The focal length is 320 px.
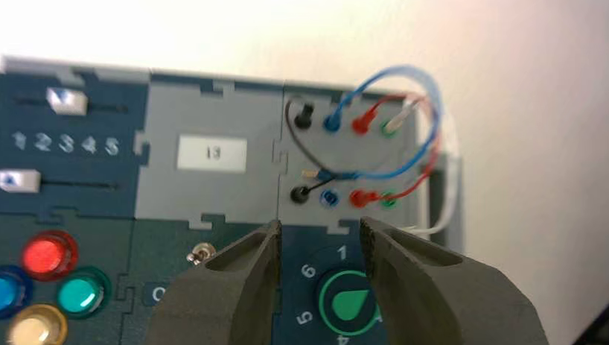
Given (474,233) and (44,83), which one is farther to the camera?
(474,233)

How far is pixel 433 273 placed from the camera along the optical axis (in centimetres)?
8.4

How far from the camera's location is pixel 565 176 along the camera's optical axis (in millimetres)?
374

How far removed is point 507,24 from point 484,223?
249mm

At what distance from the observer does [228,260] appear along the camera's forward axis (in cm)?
9.4

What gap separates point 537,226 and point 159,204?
0.387m

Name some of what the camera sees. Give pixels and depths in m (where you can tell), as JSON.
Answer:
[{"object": "thin arching wire", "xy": [298, 141]}, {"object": "box", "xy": [208, 103], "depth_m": 0.241}]

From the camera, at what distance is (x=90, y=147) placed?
22.2 cm

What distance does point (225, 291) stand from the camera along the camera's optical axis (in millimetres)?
76

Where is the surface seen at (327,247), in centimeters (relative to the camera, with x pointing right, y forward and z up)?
(1.7, 23.6, -5.5)

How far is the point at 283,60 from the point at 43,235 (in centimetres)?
26.0

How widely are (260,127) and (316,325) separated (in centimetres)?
14.9

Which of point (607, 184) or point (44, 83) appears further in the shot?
point (607, 184)

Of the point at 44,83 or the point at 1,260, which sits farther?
the point at 44,83

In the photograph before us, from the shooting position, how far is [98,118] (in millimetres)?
226

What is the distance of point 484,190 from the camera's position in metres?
0.357

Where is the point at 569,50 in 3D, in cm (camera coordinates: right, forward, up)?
(33.0, 40.4, 15.2)

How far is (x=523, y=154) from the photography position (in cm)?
37.1
